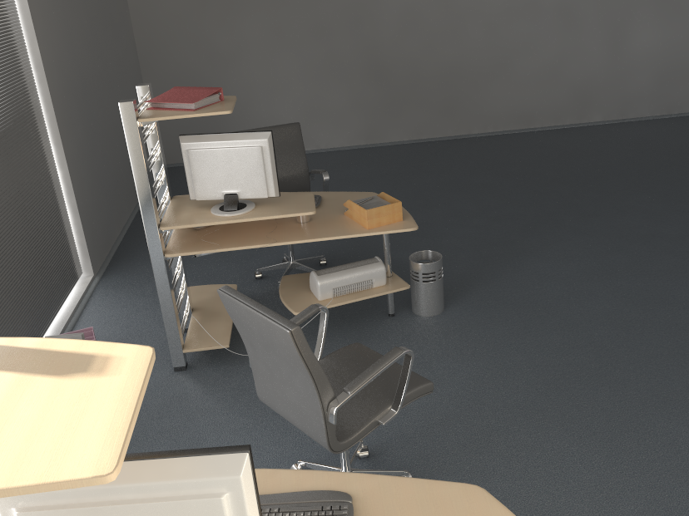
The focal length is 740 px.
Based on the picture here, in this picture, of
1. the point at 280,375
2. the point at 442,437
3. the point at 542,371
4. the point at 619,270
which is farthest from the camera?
the point at 619,270

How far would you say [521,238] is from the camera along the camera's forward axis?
5.68 meters

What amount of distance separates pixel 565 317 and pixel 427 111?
4496 mm

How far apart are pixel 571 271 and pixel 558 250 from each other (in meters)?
0.37

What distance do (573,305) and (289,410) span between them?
242 cm

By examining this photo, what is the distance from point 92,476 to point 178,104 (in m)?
2.97

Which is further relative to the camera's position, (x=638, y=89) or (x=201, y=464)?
(x=638, y=89)

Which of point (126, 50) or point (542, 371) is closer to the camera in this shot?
point (542, 371)

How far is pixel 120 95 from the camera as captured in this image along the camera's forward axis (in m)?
7.02

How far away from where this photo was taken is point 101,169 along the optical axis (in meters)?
6.14

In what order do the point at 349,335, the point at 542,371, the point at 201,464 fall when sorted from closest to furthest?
the point at 201,464, the point at 542,371, the point at 349,335

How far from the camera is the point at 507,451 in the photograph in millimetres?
3386

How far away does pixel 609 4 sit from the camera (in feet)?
26.7

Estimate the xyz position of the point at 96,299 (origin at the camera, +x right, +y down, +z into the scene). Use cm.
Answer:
(-176, 30, 533)

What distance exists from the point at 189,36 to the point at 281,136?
10.8 ft

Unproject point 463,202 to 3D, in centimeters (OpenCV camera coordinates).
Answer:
(106, -50, 654)

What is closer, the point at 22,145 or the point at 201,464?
the point at 201,464

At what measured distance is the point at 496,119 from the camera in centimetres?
855

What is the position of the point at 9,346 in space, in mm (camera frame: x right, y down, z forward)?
(-715, 190, 1608)

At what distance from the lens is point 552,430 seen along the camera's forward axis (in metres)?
3.50

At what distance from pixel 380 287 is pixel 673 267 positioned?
2108 millimetres

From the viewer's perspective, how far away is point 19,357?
156 centimetres

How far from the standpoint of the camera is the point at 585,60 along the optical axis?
8350mm
